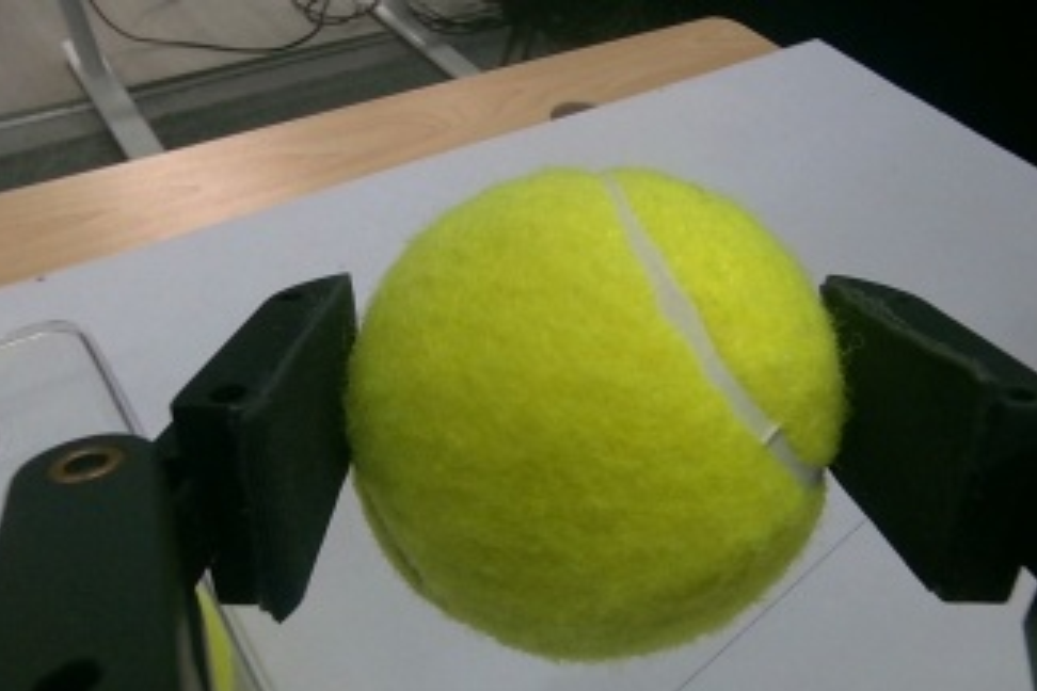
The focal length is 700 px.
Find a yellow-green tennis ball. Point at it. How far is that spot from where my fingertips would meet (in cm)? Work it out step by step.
Where the fingertips would meet: pixel (571, 353), depth ≈ 10.8 cm
Yellow-green tennis ball: pixel (593, 311), depth ≈ 8.0 cm
Ahead = object depth - fingertip depth = 8.0 - 10.8 = -2.8 cm
Right of the fingertips ≈ 0.1 cm
Down from the fingertips ≈ -0.4 cm
Straight-line distance = sqrt(ahead^2 + right^2 + down^2) = sqrt((-2.8)^2 + 0.1^2 + (-0.4)^2) = 2.8 cm
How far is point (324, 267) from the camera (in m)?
0.339
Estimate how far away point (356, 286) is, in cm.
33.3
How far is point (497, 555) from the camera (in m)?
0.085
